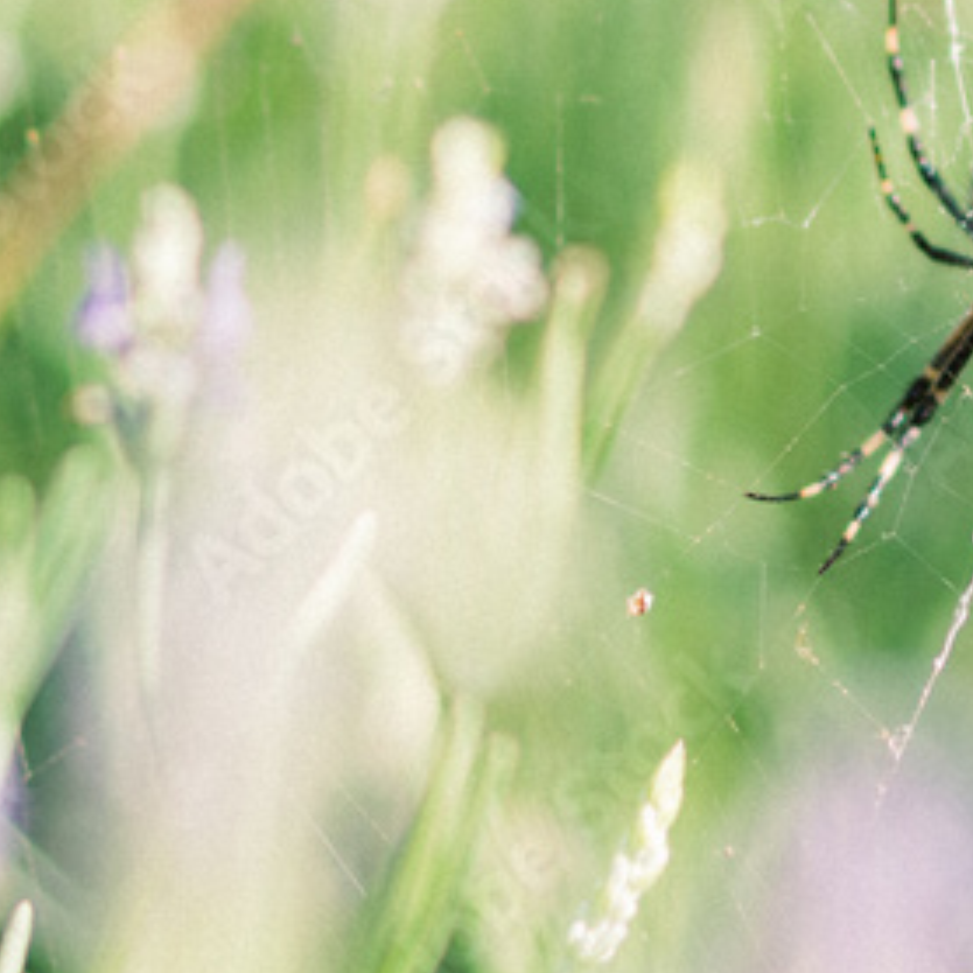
Prompt: Between the spot at pixel (873,201) and the white flower at (467,260), which is nearer the lens? Answer in a sentence.
Response: In the comparison between the white flower at (467,260) and the spot at pixel (873,201), the closer to the camera is the white flower at (467,260).

Prompt: please estimate depth for the spot at pixel (785,344)
In mm, please. A rough figure will do. Answer in a sentence.
Response: Looking through the camera, the spot at pixel (785,344) is about 311 millimeters away.

Prompt: the depth at the spot at pixel (950,796) (mm)? A rough figure will do. Answer in a sentence.
Response: The spot at pixel (950,796) is at a depth of 298 millimeters.

Prompt: Straight-line distance, the spot at pixel (785,344) to the white flower at (467,260) (mm)? A rough figure will do. Answer in a sentence.
Response: The actual distance between the spot at pixel (785,344) and the white flower at (467,260) is close to 110 millimeters.

Prompt: Roughly how far is the spot at pixel (950,348) from the spot at pixel (873,201) in the actual scene (mm)? A rough figure will do. Answer in a sentence.
Response: Measured in 3D, the distance from the spot at pixel (950,348) to the spot at pixel (873,201) is 19 millimeters.

Prompt: Report the depth value at the spot at pixel (950,348). In mm, please. A rough figure will do. Answer in a sentence.
Response: The photo places the spot at pixel (950,348) at a depth of 319 millimeters.

